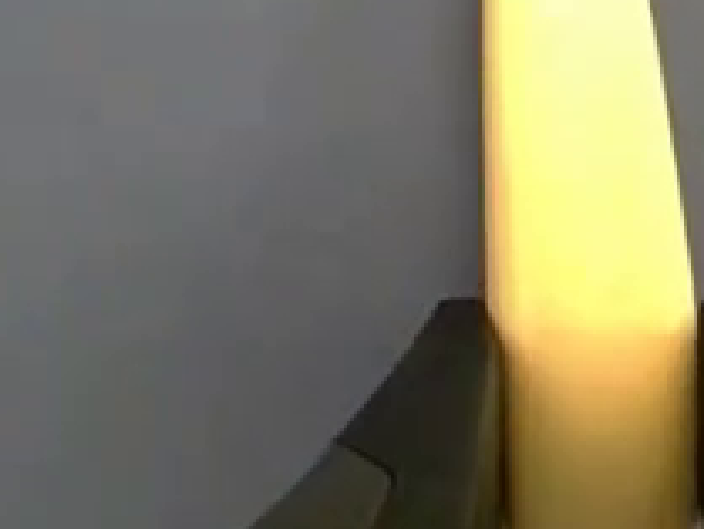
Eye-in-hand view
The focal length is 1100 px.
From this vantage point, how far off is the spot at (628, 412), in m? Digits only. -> 0.098
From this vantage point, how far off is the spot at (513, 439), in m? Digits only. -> 0.098
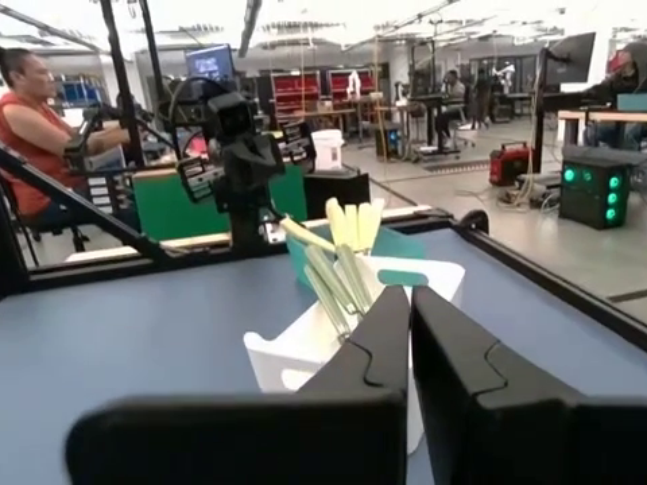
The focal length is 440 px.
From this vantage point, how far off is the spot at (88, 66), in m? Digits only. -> 4.137
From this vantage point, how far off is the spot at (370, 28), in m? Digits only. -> 5.016
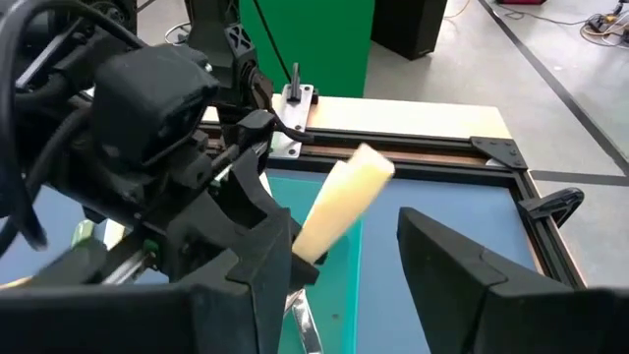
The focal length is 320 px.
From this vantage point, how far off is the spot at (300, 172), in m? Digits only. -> 0.434
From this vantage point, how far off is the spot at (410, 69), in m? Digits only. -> 2.441
